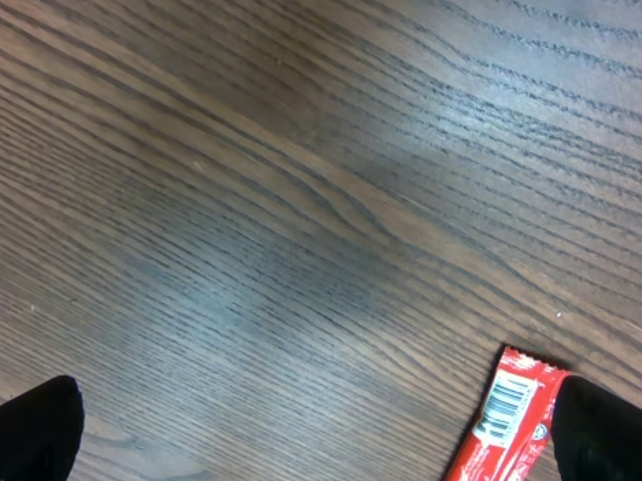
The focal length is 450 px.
Prompt: Camera distance of the spot at [504, 374] (cm)? Reply in plain English.
Response: Measured from the camera, the spot at [504, 374] is 18.4 centimeters away.

Prompt: Give the 3D distance separating the spot at [628, 37] and the spot at [504, 374]. In cm, please. Reply in plain English.
Response: As the crow flies, the spot at [628, 37] to the spot at [504, 374] is 12.8 centimeters.

Prompt: Range to the spot at [628, 37] (cm)? Reply in plain English.
Response: Measured from the camera, the spot at [628, 37] is 14.1 centimeters away.

Prompt: The spot at [140, 148] to the spot at [452, 156], how far (cm)? Reply in plain English.
Response: Between the spot at [140, 148] and the spot at [452, 156], the distance is 11.2 centimeters.

